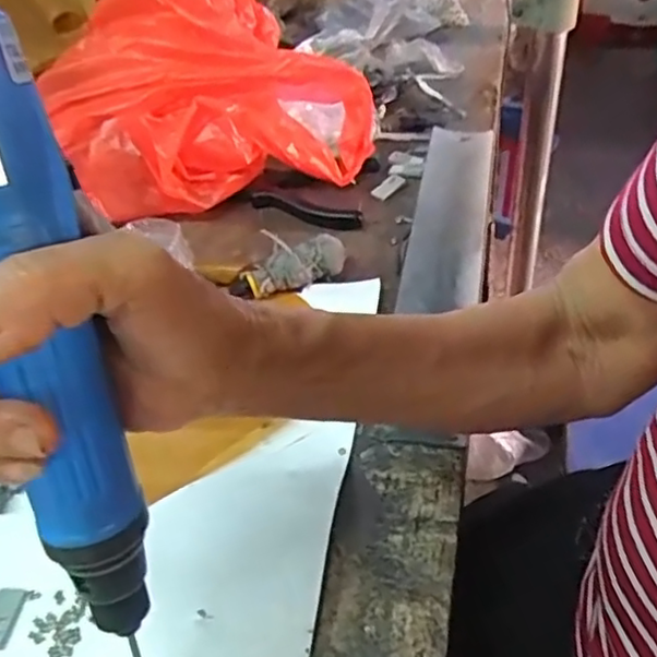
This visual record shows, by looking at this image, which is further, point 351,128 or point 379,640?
point 351,128

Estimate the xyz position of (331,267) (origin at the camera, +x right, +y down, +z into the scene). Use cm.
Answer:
(0.3, -4.1, 48.0)

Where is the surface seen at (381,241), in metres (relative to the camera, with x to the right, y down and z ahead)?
(0.040, -0.064, 0.521)

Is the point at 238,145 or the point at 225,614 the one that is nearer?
the point at 225,614

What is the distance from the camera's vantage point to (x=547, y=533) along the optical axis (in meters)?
0.416

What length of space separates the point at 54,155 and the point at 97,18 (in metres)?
0.513

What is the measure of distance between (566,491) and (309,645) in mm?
220

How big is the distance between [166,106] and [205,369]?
15.59 inches

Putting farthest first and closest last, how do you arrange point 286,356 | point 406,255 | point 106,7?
point 106,7, point 406,255, point 286,356

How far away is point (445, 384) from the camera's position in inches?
11.91

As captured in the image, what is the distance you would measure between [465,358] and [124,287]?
0.532ft

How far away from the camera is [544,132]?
2.726 ft

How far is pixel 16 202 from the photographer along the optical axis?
0.185m

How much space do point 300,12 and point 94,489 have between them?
2.358ft

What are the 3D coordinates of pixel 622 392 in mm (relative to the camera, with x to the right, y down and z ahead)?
(145, 31, 338)

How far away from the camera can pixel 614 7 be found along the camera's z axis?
7.026 feet

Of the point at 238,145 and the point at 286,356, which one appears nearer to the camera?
the point at 286,356

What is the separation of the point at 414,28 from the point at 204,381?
0.621m

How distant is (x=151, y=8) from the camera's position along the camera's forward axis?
62.8 centimetres

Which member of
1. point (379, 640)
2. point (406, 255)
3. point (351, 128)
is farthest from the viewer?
point (351, 128)

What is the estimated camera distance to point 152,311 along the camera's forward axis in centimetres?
20.2

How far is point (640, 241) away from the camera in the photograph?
0.276 metres

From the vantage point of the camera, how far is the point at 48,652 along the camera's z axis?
0.319 m
